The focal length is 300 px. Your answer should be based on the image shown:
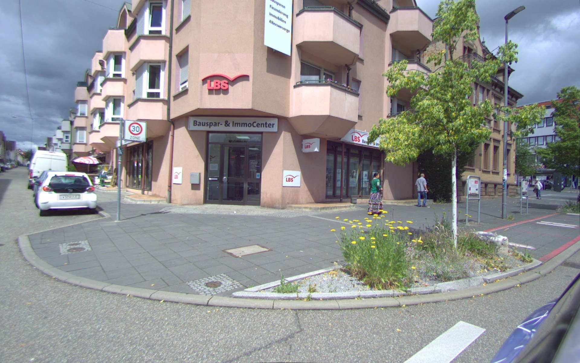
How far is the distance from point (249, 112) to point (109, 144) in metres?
14.2

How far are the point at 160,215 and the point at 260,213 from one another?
10.8ft

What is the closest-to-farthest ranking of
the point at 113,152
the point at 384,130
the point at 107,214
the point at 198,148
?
the point at 384,130 < the point at 107,214 < the point at 198,148 < the point at 113,152

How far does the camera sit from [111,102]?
19.5 metres

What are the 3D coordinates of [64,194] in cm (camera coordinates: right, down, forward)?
(-751, 55, 1015)

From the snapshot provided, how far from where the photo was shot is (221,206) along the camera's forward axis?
1151 centimetres

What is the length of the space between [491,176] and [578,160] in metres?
7.27

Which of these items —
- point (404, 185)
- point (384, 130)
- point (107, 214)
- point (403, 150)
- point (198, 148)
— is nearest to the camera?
point (403, 150)

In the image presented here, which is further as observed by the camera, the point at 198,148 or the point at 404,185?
the point at 404,185

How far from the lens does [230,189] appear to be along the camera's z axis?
1686 cm

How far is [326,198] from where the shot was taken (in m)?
13.7

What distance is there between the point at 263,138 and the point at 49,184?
7498 millimetres

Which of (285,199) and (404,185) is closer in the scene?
(285,199)

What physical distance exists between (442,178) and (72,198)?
18.8m

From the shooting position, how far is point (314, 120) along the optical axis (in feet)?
38.0

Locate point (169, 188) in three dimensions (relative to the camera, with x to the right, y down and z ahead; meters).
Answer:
(-5.11, 0.42, 13.16)

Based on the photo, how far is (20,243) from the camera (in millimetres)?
6360

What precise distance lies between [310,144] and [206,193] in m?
4.72

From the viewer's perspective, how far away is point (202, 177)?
1225 centimetres

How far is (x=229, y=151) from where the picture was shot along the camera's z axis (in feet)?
53.9

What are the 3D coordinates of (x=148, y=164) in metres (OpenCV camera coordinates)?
(-7.87, -0.73, 17.18)

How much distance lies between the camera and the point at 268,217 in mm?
9501
